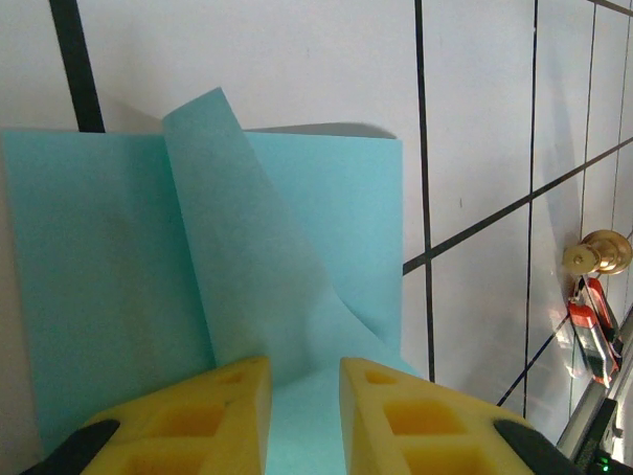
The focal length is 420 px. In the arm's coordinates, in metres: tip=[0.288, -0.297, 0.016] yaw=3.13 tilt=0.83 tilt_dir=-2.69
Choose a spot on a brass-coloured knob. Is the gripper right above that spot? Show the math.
Brass-coloured knob: at (604, 252)
Where the gripper would land: (293, 372)
Error right in the image ≈ 0.256 m
Error up in the image ≈ -0.004 m
Image right, in the arm's axes = (cos(yaw), sin(yaw)) = (cos(3.13), sin(3.13)) = (-1.000, 0.012)
Image up, in the arm's axes = (-sin(yaw), cos(yaw)) = (-0.012, -1.000)
Move = error right × image right + error up × image up = 0.256 × (-1.000, 0.012) + (-0.004) × (-0.012, -1.000) = (-0.256, 0.007) m
New position = tip + move = (0.288, -0.297) + (-0.256, 0.007) = (0.032, -0.290) m
Length of the move = √((-0.256)² + 0.007²) = 0.256 m
Lined up (within 0.02 m)? 0.256 ≥ 0.02, so no
